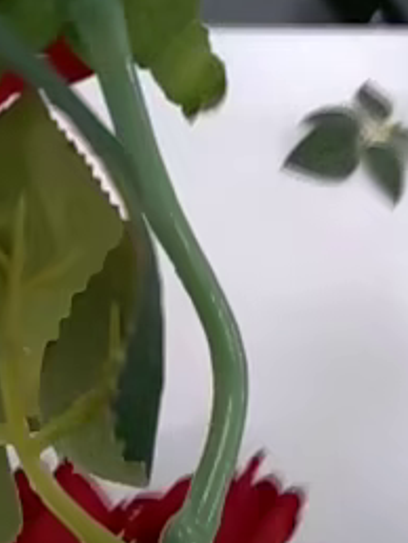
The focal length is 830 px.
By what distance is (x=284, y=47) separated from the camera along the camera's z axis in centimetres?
68.3

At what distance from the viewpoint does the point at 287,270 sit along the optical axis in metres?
0.532

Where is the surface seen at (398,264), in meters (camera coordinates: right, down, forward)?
(0.136, -0.006, 0.585)

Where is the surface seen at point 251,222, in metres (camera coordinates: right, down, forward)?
(0.031, -0.033, 0.541)

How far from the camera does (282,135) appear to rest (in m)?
0.610

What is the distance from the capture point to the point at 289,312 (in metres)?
0.510

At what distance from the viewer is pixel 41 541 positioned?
11.75 inches

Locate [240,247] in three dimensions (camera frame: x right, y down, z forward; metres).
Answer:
(0.023, -0.016, 0.524)

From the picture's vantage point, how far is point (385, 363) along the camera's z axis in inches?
20.60

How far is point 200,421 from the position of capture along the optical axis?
43.6 centimetres

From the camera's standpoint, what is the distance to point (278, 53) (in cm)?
67.3

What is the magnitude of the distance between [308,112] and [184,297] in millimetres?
234

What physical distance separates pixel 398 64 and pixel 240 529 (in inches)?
20.65

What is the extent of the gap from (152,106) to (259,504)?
0.299m

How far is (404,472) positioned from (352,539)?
6.1 cm

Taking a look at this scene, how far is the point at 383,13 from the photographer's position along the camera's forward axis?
2159mm
